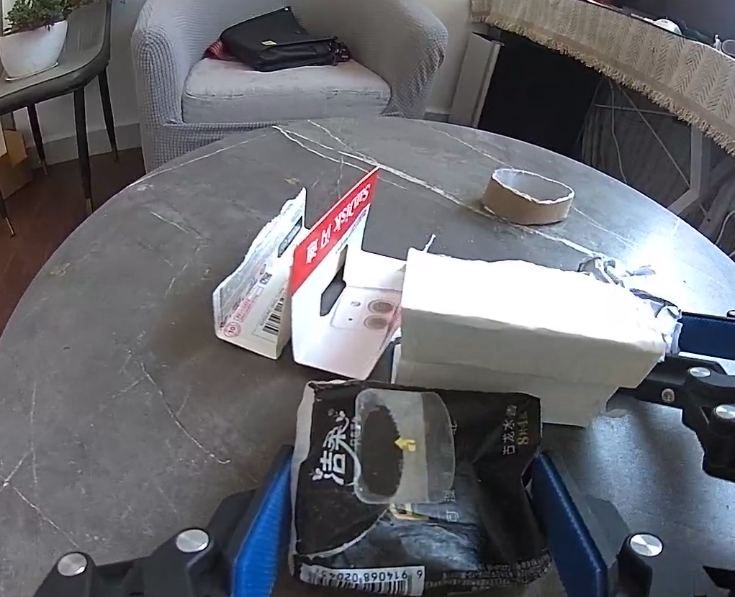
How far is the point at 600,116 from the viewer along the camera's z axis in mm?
1415

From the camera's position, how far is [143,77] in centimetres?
75.0

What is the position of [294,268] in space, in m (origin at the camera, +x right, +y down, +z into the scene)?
(-0.022, -0.009, 0.131)

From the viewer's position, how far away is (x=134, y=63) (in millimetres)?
726

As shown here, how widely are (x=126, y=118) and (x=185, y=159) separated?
1428 mm

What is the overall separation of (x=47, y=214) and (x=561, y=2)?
1635mm

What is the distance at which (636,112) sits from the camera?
4.101 ft

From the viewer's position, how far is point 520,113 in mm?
1413

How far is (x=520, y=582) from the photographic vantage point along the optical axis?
9.2cm

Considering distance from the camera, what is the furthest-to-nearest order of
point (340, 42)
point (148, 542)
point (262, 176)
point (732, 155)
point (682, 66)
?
point (340, 42), point (682, 66), point (732, 155), point (262, 176), point (148, 542)

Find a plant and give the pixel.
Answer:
[39, 39]

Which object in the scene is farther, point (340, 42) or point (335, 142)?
point (340, 42)

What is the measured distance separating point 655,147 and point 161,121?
1.45 metres

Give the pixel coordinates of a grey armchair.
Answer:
(284,53)

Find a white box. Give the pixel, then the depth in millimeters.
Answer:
(522, 326), 105 millimeters

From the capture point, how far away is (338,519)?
0.315ft

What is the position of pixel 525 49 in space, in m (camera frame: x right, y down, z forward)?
(0.496, -0.851, 1.246)

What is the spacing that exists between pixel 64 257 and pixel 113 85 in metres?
1.48

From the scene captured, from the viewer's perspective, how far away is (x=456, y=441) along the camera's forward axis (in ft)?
0.35

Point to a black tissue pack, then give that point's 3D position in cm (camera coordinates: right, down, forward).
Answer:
(421, 499), at (1.2, 4.9, 9.9)

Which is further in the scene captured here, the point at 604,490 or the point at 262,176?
the point at 262,176
